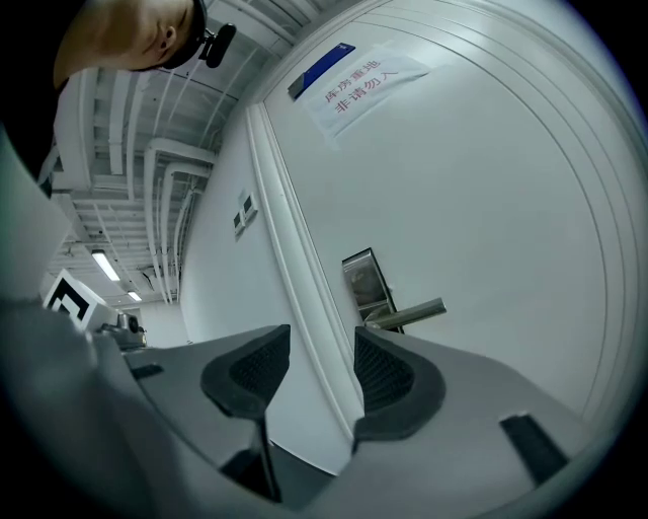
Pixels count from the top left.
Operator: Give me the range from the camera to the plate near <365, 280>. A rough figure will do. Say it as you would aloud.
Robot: two hundred eighty-eight millimetres
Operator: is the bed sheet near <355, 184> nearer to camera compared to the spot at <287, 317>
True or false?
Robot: bed sheet not visible
